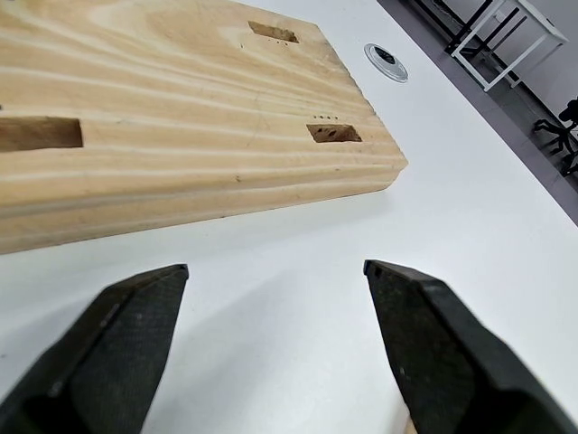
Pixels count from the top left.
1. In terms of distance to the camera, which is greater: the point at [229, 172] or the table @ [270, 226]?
The table @ [270, 226]
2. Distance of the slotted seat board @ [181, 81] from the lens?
0.131 meters
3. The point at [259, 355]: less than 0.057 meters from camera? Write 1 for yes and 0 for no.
0
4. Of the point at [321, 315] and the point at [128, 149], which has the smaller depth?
The point at [128, 149]
